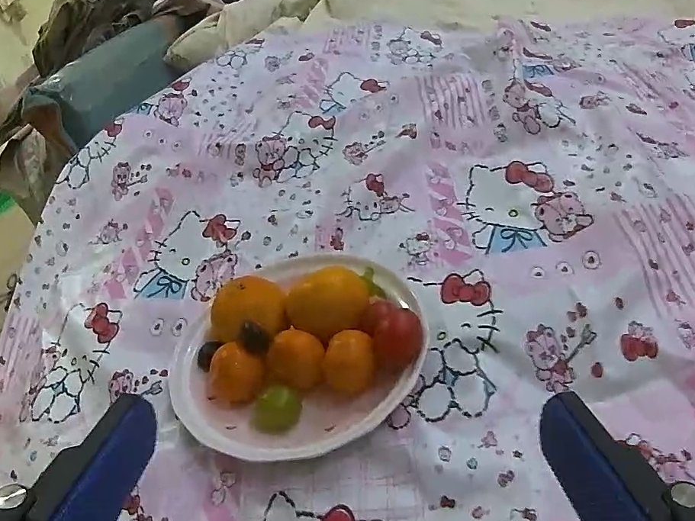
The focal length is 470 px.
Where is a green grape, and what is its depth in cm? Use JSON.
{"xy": [279, 409], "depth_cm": 30.2}
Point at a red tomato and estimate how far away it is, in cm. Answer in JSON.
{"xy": [397, 336], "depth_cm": 30.4}
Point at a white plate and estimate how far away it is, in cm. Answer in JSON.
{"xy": [355, 416], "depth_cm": 29.9}
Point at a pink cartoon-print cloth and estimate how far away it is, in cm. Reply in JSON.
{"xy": [614, 213], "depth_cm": 34.0}
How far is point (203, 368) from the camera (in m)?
0.353
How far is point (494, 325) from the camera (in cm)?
31.4
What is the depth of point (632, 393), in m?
0.254
